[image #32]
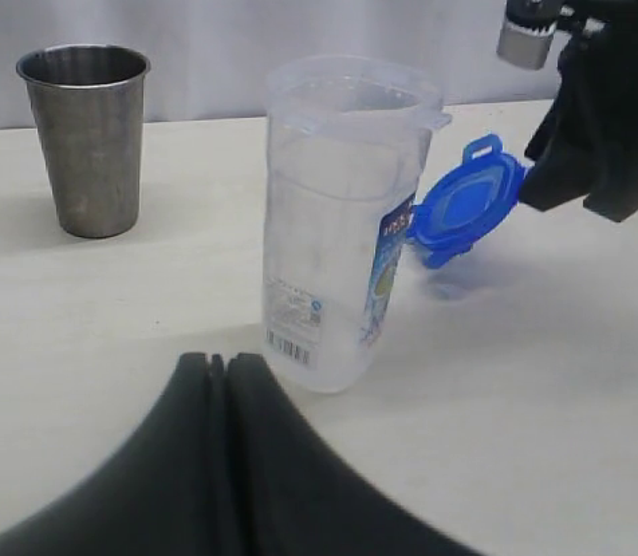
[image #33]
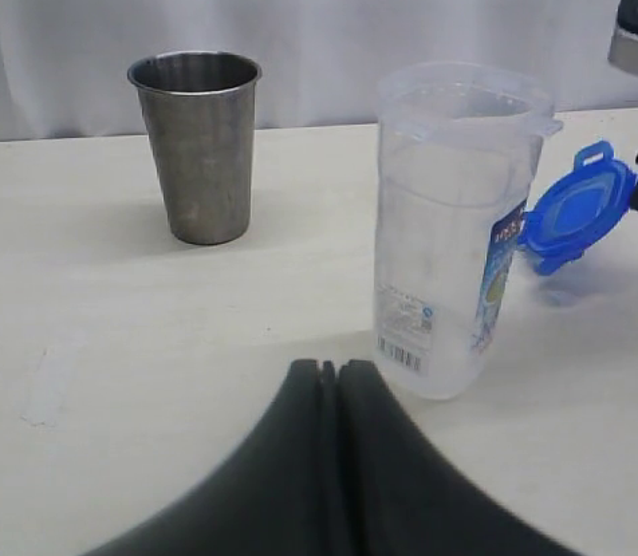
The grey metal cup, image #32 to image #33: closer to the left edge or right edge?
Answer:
right edge
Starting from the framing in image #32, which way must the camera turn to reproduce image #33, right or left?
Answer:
left
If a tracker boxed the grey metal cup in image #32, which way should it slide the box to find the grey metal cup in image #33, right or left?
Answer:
right
